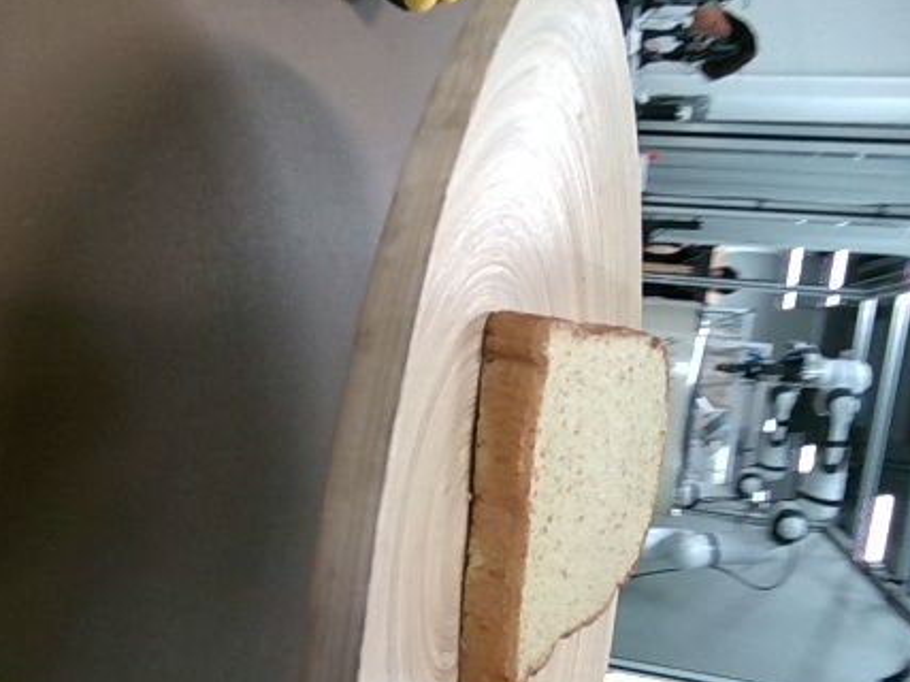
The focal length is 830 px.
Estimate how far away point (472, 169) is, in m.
0.17
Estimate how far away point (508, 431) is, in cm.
19.9
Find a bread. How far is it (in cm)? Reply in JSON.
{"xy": [572, 408], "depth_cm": 21.2}
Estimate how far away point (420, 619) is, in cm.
18.6
